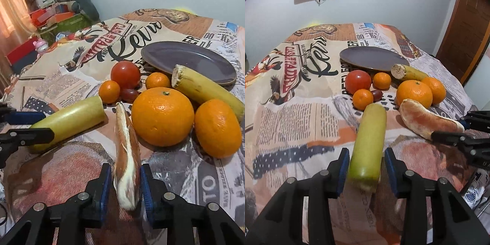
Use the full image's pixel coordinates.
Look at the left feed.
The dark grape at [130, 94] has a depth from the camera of 20.5 centimetres.
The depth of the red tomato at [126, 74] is 20.8 centimetres.
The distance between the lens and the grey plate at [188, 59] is 26.6 centimetres.
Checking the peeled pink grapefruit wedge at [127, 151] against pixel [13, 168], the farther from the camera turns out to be pixel [13, 168].
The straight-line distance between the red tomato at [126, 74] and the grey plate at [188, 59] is 15.7 centimetres.
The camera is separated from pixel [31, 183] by 13.5 centimetres.
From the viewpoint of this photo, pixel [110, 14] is 125.0 centimetres away.
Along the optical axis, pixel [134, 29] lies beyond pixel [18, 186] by 28.0 centimetres.
